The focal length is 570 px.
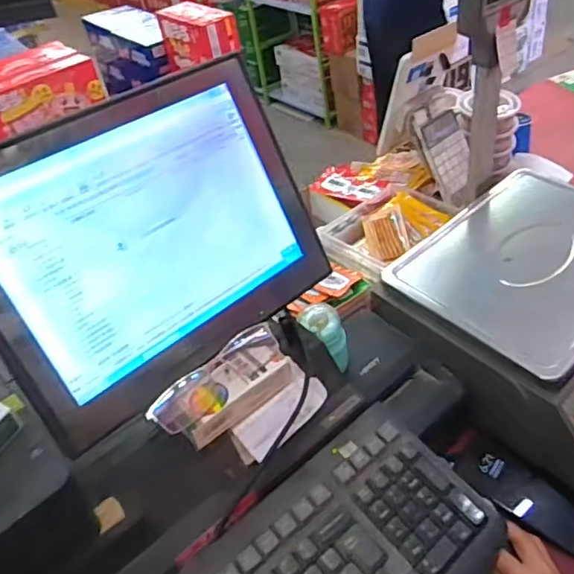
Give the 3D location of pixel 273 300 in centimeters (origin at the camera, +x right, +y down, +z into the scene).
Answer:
(-1.2, 1.2, 57.7)

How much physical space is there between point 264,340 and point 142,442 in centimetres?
13.7

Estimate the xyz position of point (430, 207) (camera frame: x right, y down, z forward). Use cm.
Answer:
(23.9, -13.3, 92.2)

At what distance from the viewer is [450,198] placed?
0.982 m

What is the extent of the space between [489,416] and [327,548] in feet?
1.019

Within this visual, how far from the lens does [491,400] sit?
67.7cm

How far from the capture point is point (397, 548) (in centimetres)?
47.9

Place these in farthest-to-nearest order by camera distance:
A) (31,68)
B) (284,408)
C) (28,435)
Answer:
(31,68)
(284,408)
(28,435)

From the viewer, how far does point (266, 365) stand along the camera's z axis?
1.739 ft

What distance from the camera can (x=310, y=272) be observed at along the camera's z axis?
59.5 centimetres

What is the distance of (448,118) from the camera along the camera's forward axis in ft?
3.169

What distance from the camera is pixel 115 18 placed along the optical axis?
224.9cm

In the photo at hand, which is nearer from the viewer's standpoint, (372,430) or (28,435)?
(28,435)

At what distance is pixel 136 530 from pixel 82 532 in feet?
0.138

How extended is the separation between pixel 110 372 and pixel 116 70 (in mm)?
2204

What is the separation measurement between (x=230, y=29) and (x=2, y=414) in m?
1.726

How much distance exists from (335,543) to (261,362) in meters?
0.162

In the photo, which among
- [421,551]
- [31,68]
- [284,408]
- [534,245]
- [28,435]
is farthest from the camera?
[31,68]

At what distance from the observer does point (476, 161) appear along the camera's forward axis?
0.861m

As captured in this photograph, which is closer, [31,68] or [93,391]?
[93,391]

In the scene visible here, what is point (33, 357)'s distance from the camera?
46.5 centimetres

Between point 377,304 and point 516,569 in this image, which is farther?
point 377,304

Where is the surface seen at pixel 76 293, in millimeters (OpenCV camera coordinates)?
(-167, 4, 478)
